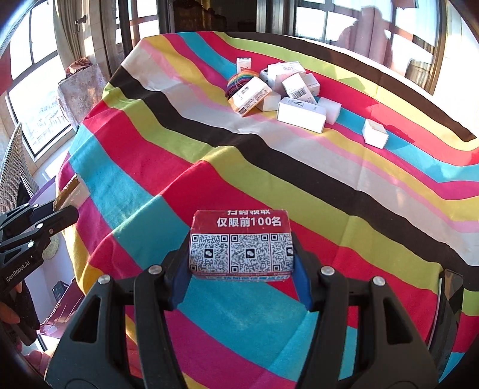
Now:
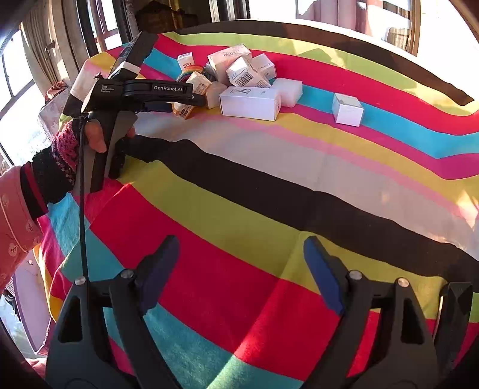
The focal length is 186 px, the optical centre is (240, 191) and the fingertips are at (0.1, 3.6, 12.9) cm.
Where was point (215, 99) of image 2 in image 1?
[271, 104]
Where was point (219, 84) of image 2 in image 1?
[274, 92]
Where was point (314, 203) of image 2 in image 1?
[356, 198]
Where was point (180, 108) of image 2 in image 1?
[241, 106]
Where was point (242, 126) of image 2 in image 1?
[295, 132]
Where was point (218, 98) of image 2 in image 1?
[277, 104]
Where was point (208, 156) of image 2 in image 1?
[272, 151]
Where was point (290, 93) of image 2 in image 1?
[333, 112]
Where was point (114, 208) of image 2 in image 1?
[188, 180]
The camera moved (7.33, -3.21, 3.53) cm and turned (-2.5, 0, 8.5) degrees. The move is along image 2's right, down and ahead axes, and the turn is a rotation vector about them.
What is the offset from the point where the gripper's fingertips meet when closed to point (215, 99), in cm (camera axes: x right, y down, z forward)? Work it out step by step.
Match in image 1: (271, 104)
Lens distortion: too large to triangulate
Depth ≈ 28.7 cm
Right of the camera ≈ -4.2 cm
Down from the camera ≈ -15.6 cm
Offset = (right, down, depth) − fingertips = (-4.2, -15.6, 28.7) − (0.1, 3.6, 12.9) = (-4.3, -19.2, 15.8) cm
If I closed now, would that point be between the fingertips? no
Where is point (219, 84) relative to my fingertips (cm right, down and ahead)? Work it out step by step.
Match in image 1: (274, 92)
Lens distortion: too large to triangulate
Depth ≈ 28.0 cm
Right of the camera ≈ -3.5 cm
Down from the camera ≈ -18.3 cm
Offset = (right, down, depth) − fingertips = (-3.5, -18.3, 28.0) − (0.1, 3.6, 12.9) = (-3.6, -21.9, 15.1) cm
If I closed now, would that point be between the fingertips? no
